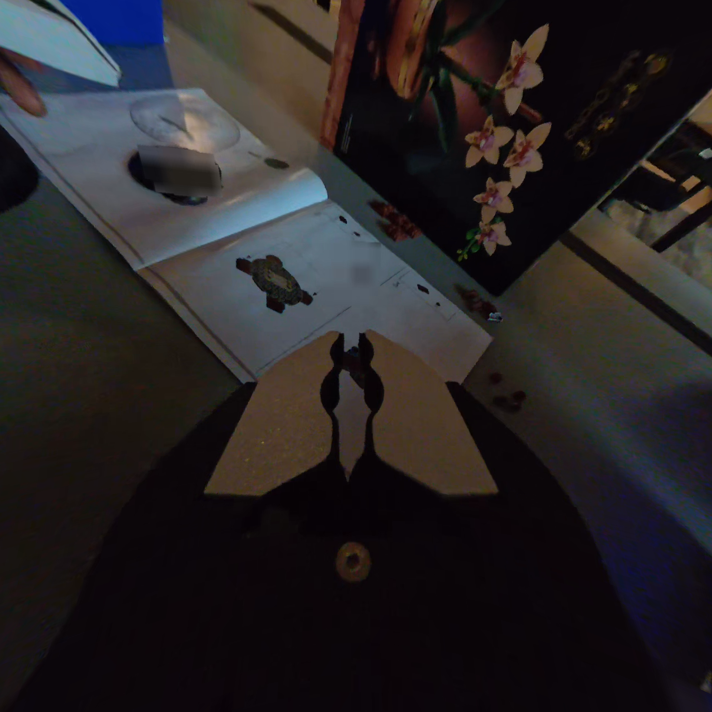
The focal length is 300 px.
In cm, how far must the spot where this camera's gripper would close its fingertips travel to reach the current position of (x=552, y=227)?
19.0

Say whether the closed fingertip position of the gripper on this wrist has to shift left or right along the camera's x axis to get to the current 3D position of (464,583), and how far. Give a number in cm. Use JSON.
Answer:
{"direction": "right", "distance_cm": 1.8}

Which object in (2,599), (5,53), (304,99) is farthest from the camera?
(304,99)

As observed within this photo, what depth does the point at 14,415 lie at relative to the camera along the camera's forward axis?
0.434 ft

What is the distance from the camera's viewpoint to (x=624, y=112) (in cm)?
17.3

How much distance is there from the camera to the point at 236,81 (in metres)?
0.35

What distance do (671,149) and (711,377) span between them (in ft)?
4.76

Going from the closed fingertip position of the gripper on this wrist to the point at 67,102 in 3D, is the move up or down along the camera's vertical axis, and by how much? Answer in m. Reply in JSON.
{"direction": "up", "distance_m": 0.197}

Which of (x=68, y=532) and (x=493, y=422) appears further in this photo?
(x=68, y=532)

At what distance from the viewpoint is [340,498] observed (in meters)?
0.15

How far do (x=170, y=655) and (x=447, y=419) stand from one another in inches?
2.71

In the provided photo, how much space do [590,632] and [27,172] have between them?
331mm

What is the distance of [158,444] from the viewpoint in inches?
5.63

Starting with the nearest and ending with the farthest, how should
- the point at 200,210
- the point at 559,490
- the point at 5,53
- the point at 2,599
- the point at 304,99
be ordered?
the point at 559,490
the point at 2,599
the point at 5,53
the point at 200,210
the point at 304,99

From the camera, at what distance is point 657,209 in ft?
5.17

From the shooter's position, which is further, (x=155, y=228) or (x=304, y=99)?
(x=304, y=99)

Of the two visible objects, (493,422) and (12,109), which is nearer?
(493,422)

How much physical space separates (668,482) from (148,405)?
0.36 m

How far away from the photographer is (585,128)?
0.19 metres

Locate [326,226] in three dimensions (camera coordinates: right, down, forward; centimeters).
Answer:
(-2.6, -11.4, 26.2)

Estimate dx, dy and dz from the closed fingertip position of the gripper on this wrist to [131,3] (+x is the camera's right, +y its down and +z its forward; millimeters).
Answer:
(-220, -337, 151)

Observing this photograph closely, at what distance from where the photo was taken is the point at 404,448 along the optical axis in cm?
7.3

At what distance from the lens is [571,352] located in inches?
10.86

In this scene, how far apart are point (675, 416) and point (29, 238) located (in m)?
0.51

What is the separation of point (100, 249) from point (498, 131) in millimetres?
282

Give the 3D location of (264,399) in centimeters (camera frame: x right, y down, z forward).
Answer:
(-2.7, 1.3, 8.8)

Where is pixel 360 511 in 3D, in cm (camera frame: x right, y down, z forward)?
(0.2, 7.9, 15.2)
